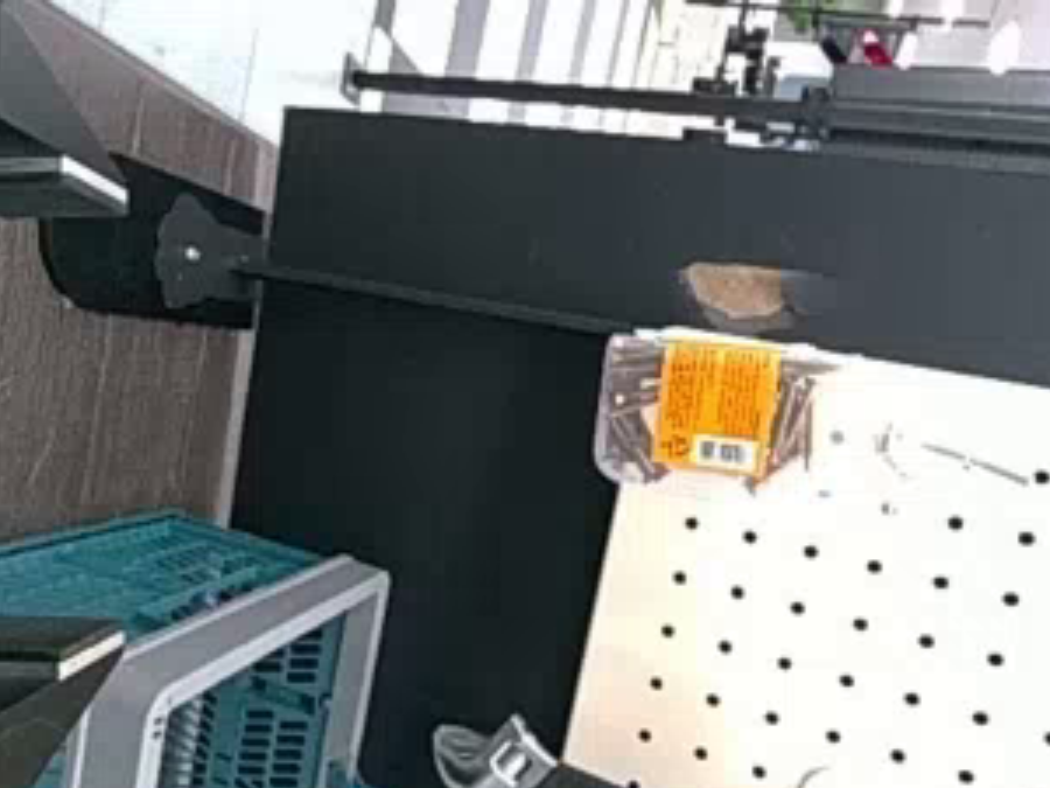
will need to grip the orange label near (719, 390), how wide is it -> That'd be about 4.2 centimeters.
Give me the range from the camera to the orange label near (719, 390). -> About 29.7 centimeters from the camera.
